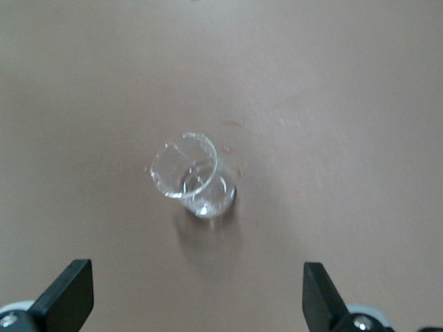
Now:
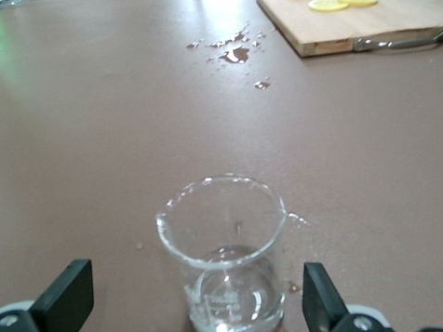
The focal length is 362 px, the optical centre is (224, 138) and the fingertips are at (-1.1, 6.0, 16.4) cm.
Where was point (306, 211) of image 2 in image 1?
[246, 116]
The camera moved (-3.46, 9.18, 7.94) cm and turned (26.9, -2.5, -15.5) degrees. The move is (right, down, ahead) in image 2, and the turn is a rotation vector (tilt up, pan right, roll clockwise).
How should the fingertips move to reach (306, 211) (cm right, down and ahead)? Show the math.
In image 1: (246, 116)
Lens distortion: small
Without the rotation = (246, 116) rotated by (-26.9, 2.5, 15.5) degrees = (246, 303)
Disparity in y = 303 - 211 = 92 px
Pixels from centre = 303 - 138 = 165 px
Depth = (focal length * move down - pixels from centre * move ahead) / disparity = (362 * 9.18 - 165 * 7.94) / 92 = (3323.16 - 1310.1) / 92 = 2013.06 / 92 = 21.9 cm
Right of the camera = (x - centre x) * depth / focal length = (306 - 224) * 21.9 / 362 = 5.0 cm
Down from the camera = (y - centre y) * depth / focal length = (211 - 138) * 21.9 / 362 = 4.4 cm
Offset = (right, down, depth) - fingertips = (5.0, 4.4, 21.9) - (-1.1, 6.0, 16.4) = (6.1, -1.6, 5.5) cm
Would the fingertips close on that exact spot? no
